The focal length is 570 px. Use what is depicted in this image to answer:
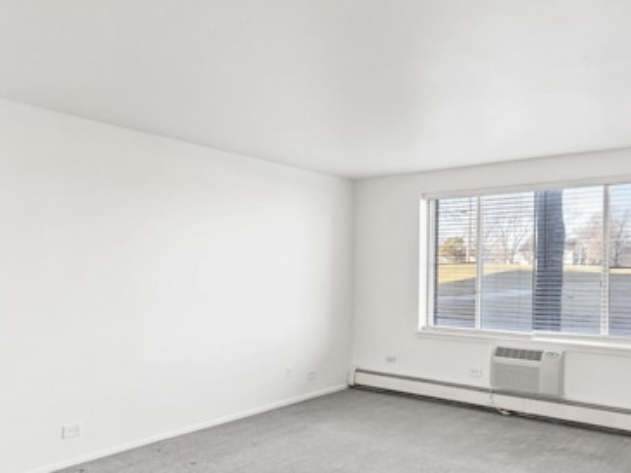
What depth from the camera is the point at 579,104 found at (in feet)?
12.6

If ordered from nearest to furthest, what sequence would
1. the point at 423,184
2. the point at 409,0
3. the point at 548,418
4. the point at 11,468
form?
the point at 409,0 < the point at 11,468 < the point at 548,418 < the point at 423,184

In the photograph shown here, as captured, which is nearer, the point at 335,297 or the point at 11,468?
the point at 11,468

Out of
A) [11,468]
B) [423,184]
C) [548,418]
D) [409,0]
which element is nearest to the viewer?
[409,0]

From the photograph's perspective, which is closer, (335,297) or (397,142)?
(397,142)

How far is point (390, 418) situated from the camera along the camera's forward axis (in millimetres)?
5408

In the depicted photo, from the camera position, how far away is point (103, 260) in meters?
4.34

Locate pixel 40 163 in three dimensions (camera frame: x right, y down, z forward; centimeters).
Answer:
(-189, -49, 401)

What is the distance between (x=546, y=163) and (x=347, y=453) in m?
3.36

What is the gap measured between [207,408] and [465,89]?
3441 millimetres

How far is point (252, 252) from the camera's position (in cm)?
562

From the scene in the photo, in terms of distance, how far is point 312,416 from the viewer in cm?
545

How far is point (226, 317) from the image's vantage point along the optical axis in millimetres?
5304

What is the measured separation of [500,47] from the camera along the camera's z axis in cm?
285

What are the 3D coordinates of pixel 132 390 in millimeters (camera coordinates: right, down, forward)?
(-1447, 1226, 4469)

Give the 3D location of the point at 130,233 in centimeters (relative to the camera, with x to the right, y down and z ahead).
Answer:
(-145, -2, 453)

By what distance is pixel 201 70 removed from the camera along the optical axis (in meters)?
3.25

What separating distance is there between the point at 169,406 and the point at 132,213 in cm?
163

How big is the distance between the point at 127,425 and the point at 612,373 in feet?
13.9

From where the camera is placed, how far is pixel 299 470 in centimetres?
397

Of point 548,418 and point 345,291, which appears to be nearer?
point 548,418

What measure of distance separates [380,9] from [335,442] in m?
3.43

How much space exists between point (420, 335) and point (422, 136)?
2546mm
